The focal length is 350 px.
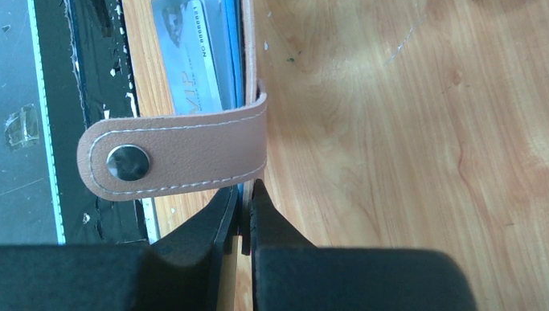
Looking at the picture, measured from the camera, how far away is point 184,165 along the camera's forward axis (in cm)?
8.6

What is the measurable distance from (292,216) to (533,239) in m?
0.153

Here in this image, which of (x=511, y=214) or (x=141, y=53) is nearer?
(x=511, y=214)

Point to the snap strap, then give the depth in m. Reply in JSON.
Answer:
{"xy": [171, 148], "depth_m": 0.084}

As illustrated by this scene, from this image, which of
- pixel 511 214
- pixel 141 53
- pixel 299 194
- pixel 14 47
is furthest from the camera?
pixel 14 47

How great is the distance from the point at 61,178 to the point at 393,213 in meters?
0.326

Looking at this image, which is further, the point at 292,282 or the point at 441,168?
the point at 441,168

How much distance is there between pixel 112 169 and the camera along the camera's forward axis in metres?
0.079

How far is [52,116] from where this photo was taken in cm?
36.1

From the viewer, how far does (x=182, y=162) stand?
0.085m

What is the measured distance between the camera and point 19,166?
379 millimetres

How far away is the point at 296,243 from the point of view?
0.260ft

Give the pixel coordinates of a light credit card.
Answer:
(190,47)

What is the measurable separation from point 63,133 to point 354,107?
30.0 centimetres

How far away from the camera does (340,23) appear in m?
0.259

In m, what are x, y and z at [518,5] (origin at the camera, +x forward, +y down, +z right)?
(0.219, -0.095, 0.154)

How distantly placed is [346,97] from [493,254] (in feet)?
0.452

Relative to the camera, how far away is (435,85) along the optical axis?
236mm

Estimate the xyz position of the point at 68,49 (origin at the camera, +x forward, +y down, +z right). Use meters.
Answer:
(0.355, -0.114, -0.221)
